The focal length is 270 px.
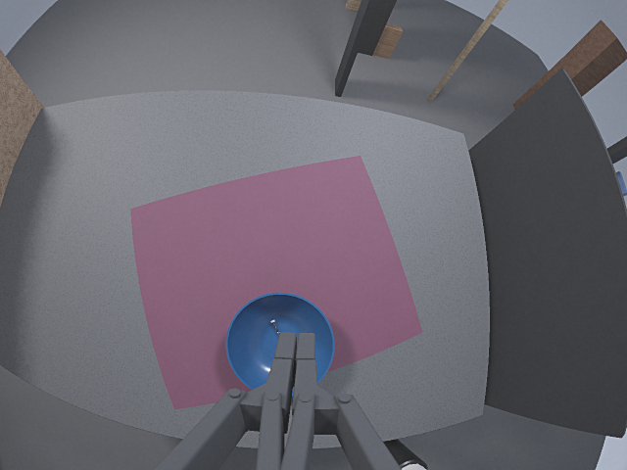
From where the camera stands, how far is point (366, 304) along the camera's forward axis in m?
0.431

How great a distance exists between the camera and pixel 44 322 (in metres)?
0.311

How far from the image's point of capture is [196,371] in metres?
0.356

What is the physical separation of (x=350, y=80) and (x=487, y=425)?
2.560 m

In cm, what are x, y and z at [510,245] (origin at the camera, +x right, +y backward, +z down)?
(46.0, -50.5, 2.4)

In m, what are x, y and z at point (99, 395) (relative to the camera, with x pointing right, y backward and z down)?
(-0.379, -0.305, 0.284)

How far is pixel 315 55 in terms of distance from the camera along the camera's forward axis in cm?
170.4

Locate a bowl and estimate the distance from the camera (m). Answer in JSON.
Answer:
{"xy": [262, 335], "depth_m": 0.387}

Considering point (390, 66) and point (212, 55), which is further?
point (390, 66)

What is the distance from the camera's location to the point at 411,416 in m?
0.387

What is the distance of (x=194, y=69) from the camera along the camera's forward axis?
150.6 centimetres

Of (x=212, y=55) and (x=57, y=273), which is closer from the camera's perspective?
(x=57, y=273)

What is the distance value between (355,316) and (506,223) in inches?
17.18

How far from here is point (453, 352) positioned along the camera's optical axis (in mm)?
432

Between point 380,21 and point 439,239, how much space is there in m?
1.862

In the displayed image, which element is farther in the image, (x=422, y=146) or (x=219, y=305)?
(x=422, y=146)

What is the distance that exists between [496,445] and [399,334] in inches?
73.33

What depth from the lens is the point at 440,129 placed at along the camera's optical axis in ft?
1.881
